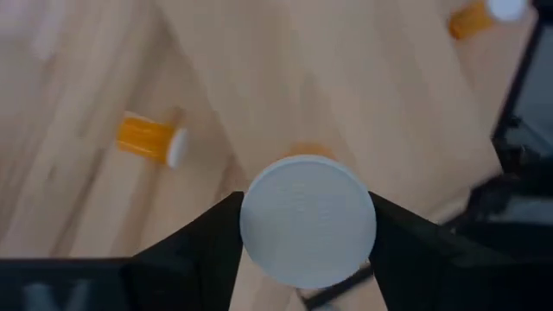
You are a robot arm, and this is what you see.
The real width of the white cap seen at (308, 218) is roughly 4.3 centimetres.
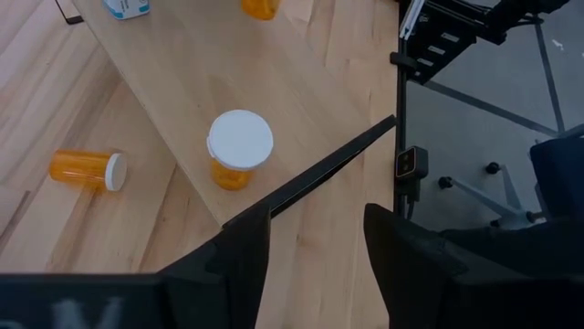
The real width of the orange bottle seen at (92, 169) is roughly 3.9 centimetres.
